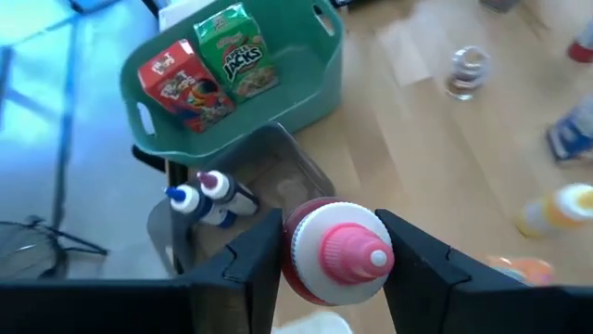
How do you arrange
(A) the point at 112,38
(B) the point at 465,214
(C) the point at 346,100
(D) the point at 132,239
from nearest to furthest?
(B) the point at 465,214 → (C) the point at 346,100 → (D) the point at 132,239 → (A) the point at 112,38

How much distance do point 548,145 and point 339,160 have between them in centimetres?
24.5

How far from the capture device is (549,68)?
378 mm

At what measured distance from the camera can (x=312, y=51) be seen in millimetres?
466

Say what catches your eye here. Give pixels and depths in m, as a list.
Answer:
- grey bin (279, 176): 0.416 m
- white cap (311, 252): 0.079 m

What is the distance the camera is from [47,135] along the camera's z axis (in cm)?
184.3

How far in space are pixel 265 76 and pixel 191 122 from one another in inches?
5.11

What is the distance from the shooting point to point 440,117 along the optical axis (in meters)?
0.391

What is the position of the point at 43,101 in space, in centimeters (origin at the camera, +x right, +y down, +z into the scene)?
(-170.9, -45.7, 198.0)

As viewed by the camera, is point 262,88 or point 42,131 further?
point 42,131

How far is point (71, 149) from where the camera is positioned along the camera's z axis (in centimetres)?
174.4

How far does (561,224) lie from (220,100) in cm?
41.4

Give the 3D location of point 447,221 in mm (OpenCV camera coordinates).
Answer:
(170, 59, 344)

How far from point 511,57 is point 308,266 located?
461 millimetres

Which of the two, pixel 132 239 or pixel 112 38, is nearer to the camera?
pixel 132 239

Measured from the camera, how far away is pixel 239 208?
1.186ft

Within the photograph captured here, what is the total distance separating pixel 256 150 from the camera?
1.313ft

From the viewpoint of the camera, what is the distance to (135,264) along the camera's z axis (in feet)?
4.419
